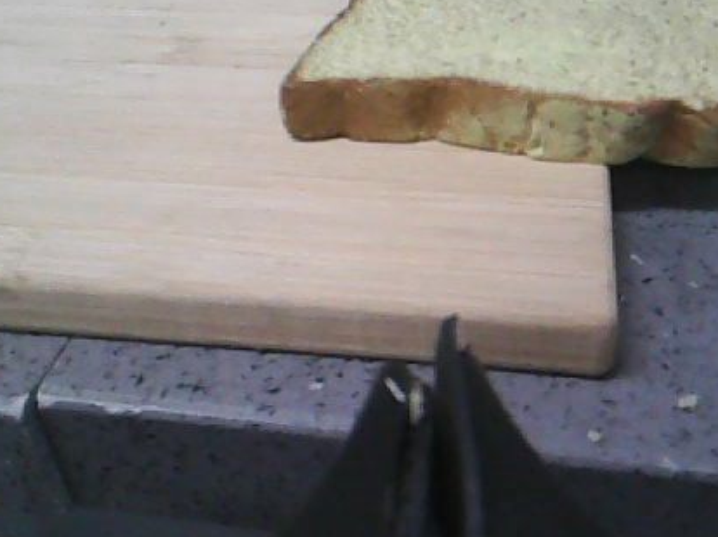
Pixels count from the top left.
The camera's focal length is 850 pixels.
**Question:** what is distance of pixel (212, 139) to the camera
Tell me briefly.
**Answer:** The distance from the camera to pixel (212, 139) is 248 millimeters.

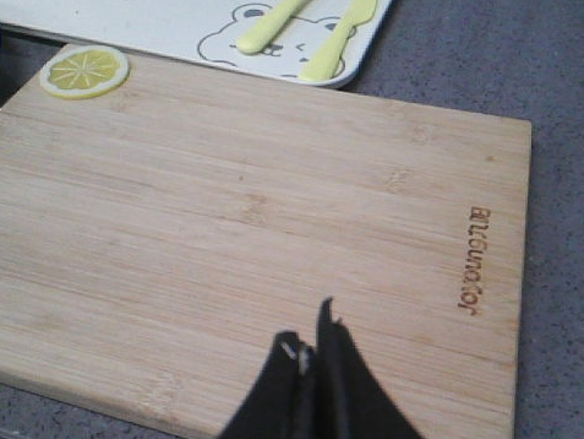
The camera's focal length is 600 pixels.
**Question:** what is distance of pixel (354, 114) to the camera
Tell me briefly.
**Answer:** The distance from the camera to pixel (354, 114) is 384 millimeters.

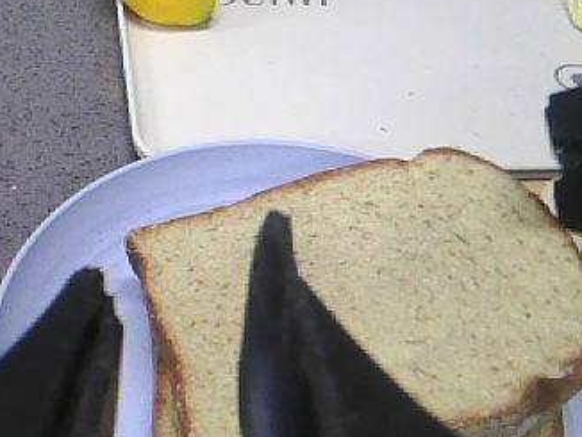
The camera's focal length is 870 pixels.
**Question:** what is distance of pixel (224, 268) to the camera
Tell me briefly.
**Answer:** The distance from the camera to pixel (224, 268) is 310 millimeters.

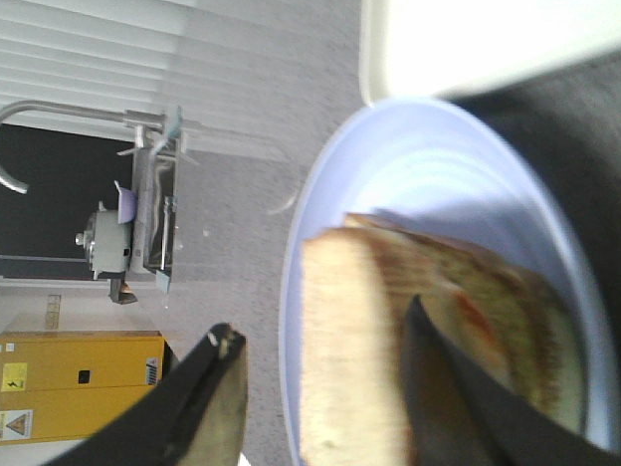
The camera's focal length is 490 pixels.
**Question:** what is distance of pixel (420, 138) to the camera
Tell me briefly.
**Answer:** The distance from the camera to pixel (420, 138) is 223 millimeters.

